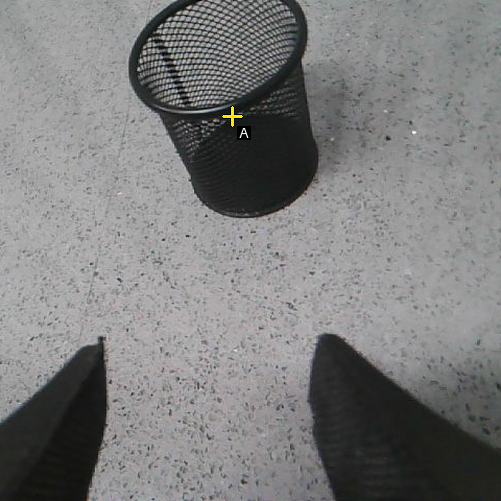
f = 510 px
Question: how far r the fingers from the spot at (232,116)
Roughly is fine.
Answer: 6 inches

